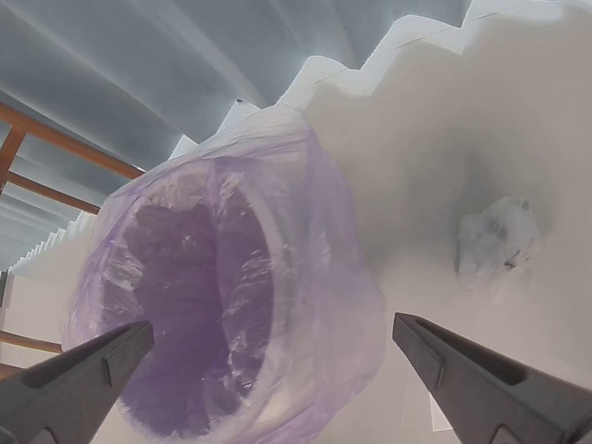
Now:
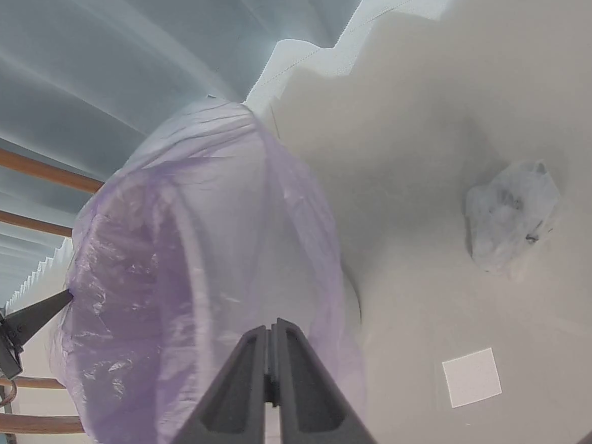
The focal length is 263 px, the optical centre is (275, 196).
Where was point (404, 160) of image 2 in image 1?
[409, 182]
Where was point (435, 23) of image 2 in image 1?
[457, 58]
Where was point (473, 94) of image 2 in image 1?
[481, 129]
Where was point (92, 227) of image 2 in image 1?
[132, 207]
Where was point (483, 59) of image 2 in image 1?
[496, 97]
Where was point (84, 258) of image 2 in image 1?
[119, 236]
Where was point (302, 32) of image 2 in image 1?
[332, 51]
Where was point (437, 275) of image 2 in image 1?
[425, 288]
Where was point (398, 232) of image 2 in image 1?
[396, 245]
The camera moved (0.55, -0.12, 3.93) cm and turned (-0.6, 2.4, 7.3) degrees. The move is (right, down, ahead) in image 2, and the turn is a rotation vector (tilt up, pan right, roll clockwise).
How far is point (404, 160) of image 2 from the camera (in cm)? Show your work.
Match in image 1: (409, 182)
Lens distortion: too large to triangulate
Depth by eye ≈ 32.6 cm
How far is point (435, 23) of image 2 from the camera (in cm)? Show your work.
Match in image 1: (457, 58)
Lens distortion: too large to triangulate
Depth by eye ≈ 35.2 cm
